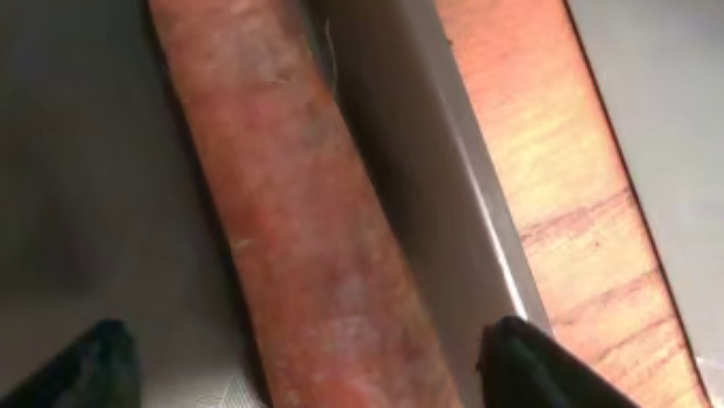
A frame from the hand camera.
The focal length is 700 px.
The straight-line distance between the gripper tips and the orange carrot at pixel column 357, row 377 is 0.009 metres.
